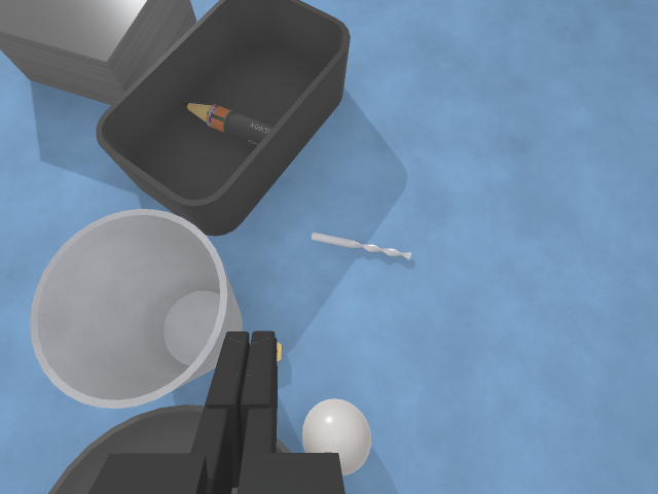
Question: Can you tell how far the box seen at (86, 40) is from the camera?
Answer: 250 mm.

Question: does the spot at pixel (511, 114) exceed 140 mm in distance from the camera
Return a boolean.
Answer: True

Question: The box seen at (86, 40) and the bin seen at (243, 78): distance?
Answer: 121 mm.

Question: Camera-to-cup seen at (132, 309) range?
Answer: 203 mm.

Question: Give me the depth of the bin seen at (243, 78).
Answer: 312 mm.

